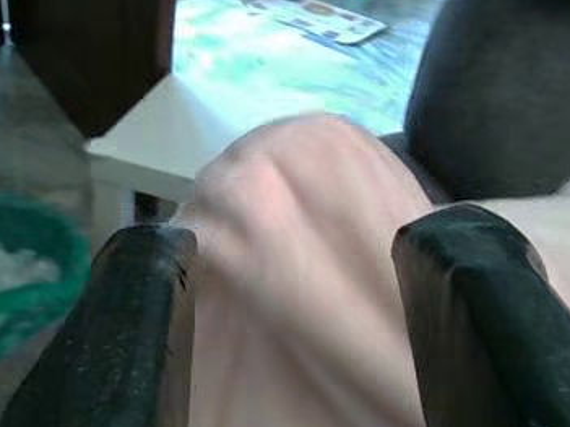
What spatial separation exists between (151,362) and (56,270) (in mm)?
898

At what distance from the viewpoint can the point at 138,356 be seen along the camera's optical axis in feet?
0.206

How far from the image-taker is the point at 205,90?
1131 millimetres

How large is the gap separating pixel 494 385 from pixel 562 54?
1.813 feet

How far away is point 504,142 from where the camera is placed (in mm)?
566

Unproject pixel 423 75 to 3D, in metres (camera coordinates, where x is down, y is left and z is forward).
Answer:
(-0.135, -0.133, 0.642)

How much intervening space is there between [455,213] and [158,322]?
49 mm

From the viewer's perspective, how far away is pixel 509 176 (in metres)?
0.567

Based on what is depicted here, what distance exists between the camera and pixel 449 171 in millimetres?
610

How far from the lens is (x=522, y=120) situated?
559 millimetres

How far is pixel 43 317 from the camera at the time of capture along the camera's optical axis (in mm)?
784

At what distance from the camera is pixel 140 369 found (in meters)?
0.061

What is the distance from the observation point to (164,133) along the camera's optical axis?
994mm

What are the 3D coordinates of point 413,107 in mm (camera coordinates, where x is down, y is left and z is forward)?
(-105, -125, 650)

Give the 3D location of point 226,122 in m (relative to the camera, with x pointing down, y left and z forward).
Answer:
(-0.147, 0.095, 1.048)
